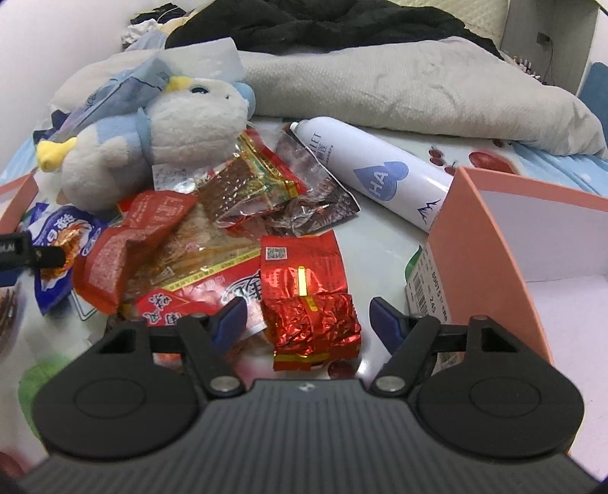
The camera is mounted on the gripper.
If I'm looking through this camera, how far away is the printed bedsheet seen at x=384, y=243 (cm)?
~25.1 centimetres
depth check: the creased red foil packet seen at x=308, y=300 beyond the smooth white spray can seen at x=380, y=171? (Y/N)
N
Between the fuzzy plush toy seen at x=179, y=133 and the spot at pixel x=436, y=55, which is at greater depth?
the spot at pixel x=436, y=55
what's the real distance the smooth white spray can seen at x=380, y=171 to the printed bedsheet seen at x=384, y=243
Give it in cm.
~6.6 centimetres
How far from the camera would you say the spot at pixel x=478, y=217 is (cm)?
~11.8 centimetres
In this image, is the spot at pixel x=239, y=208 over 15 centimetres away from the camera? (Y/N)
Y
